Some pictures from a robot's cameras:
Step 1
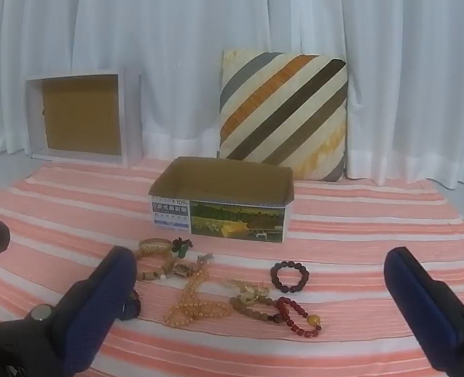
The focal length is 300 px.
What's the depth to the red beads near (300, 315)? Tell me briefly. The camera is 41.4 cm from the red beads near (300, 315).
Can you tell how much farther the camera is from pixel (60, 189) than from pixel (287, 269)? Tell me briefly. Looks like 25.3 cm.
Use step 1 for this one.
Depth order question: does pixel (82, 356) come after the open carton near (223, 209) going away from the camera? No
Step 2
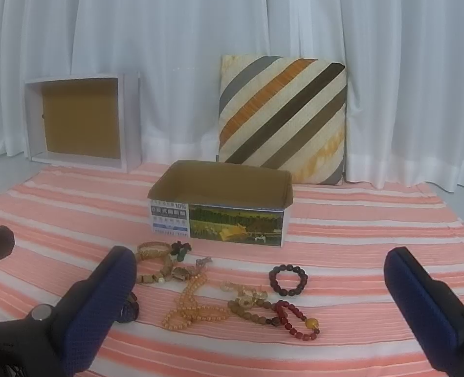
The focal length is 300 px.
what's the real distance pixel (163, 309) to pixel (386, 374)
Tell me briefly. 33.1 cm
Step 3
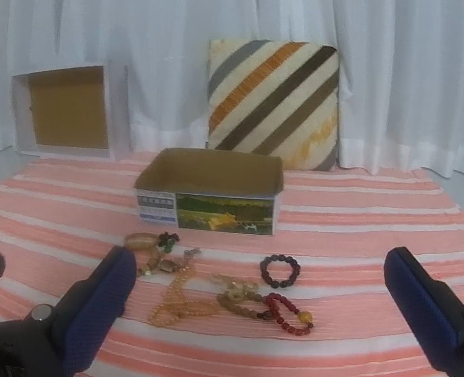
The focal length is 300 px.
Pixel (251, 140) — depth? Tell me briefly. It's roughly 85.0 cm from the lens.
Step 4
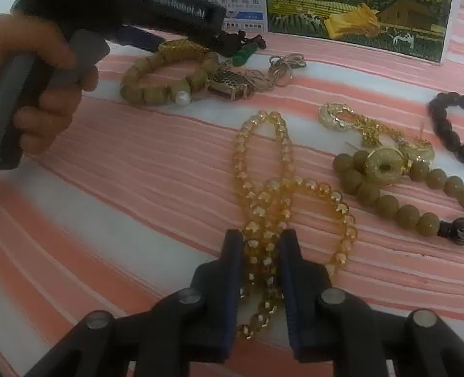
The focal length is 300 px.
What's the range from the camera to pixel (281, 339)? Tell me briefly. Around 10.5 cm.
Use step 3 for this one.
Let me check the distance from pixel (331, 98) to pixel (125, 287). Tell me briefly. ~84.8 cm
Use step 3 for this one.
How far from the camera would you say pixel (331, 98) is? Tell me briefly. Roughly 82.3 cm.
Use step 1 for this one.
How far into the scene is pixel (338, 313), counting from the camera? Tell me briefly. Looks like 41.1 cm.
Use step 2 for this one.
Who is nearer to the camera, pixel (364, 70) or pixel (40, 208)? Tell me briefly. Closer: pixel (40, 208)
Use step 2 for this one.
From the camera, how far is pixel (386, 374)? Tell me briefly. Maybe 29.7 cm.
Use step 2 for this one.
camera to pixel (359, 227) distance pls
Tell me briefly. About 66.1 cm.
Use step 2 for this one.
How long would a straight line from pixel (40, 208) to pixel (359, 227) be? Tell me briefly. Best guess: 80.4 cm.
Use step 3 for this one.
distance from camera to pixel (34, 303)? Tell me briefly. It's 36.7 cm away.
